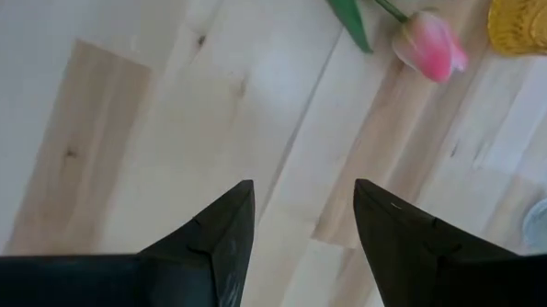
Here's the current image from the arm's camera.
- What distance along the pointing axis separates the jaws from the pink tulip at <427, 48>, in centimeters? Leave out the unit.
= 8.7
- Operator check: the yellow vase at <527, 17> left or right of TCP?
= right
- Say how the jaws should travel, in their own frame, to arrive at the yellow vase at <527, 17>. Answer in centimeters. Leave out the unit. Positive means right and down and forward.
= [15.8, -6.6, 12.0]
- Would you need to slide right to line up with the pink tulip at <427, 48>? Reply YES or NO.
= YES.
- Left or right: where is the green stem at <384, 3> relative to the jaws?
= right
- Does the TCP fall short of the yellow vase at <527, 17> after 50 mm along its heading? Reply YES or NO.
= YES.
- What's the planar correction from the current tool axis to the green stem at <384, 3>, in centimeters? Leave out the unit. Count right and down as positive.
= [5.8, -7.4]
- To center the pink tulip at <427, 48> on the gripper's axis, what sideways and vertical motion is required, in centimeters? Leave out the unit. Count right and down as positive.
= [7.8, -4.7]
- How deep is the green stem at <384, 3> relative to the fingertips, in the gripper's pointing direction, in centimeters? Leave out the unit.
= 11.1
